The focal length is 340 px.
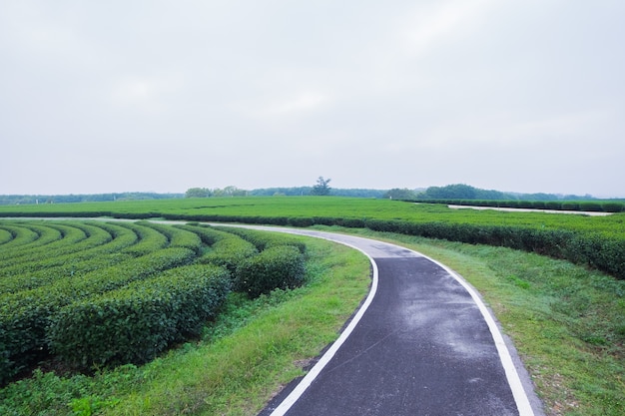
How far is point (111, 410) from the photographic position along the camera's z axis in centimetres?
422

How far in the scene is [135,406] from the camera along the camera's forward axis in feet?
13.5

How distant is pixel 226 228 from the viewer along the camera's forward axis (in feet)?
78.9

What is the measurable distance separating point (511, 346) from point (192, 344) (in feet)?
19.8

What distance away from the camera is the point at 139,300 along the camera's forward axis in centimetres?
619

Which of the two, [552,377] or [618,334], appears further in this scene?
[618,334]

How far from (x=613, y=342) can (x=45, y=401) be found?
360 inches

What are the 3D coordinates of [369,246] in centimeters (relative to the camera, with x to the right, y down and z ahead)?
(301, 204, 1798)

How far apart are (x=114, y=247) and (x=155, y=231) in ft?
24.8

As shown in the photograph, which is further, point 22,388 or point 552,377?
point 22,388

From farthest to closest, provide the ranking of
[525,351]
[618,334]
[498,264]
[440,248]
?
[440,248]
[498,264]
[618,334]
[525,351]

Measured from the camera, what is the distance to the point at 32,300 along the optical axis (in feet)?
22.5

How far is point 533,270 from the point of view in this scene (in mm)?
11133

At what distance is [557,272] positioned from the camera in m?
10.5

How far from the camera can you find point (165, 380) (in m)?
5.10

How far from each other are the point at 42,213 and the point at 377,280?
61133 mm

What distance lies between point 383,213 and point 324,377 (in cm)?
2574

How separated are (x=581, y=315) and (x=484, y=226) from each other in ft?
30.1

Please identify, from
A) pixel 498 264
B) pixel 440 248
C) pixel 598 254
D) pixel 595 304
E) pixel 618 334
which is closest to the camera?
pixel 618 334

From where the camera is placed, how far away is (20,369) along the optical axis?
6.23 m

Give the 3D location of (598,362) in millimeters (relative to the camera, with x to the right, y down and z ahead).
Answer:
(4253, 2301, 5094)

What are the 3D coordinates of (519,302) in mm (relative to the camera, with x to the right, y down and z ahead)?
(4703, 2153, 7777)
